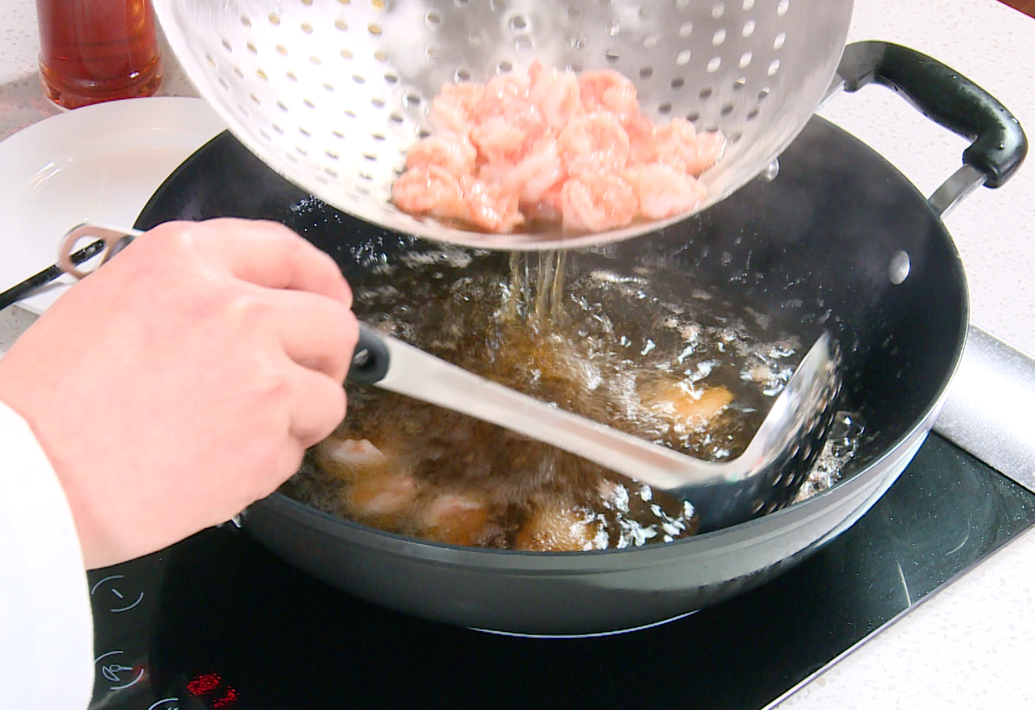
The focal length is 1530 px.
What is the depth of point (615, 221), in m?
0.60
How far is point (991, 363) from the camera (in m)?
0.69
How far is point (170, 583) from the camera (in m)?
0.60
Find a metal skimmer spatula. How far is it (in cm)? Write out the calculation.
Pixel: (587, 437)
Endpoints: (53, 269), (811, 468)
Size in pixels = √((811 - 53)² + (468 - 269)²) = 784 px
True size ≈ 29.7 cm
Distance from the camera = focal length · true size / size in pixels = 1530 · 29.7 / 784 = 58.0 cm
